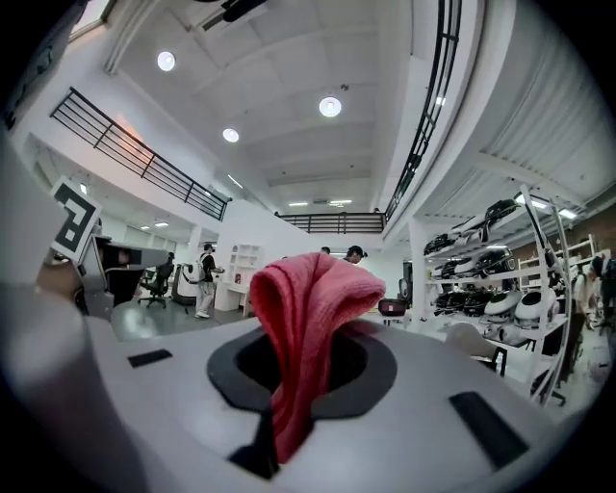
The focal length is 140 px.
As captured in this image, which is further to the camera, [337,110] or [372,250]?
[372,250]

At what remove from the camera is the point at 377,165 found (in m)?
4.828

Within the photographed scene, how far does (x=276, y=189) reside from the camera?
6.877 meters

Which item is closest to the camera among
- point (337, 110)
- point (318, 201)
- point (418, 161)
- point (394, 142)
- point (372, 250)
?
point (418, 161)

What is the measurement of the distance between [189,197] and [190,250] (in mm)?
1582

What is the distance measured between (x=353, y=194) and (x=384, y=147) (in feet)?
8.813

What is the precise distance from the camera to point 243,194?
19.553 feet

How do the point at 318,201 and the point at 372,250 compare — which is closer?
the point at 372,250

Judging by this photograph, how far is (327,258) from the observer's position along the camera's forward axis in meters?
0.109

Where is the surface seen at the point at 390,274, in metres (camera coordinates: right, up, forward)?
(3.081, -1.263, 4.882)

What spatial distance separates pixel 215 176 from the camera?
4458 mm

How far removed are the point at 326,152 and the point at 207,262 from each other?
518.2cm

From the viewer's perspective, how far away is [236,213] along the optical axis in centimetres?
440.6

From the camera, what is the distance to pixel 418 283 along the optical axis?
6.743 ft

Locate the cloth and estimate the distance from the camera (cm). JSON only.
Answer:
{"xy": [306, 319], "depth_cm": 7.5}

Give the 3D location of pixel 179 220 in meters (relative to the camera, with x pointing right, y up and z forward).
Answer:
(-3.586, 0.583, 3.320)

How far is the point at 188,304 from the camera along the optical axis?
114.28 inches

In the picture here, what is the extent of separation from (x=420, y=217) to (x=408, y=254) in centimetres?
314.8
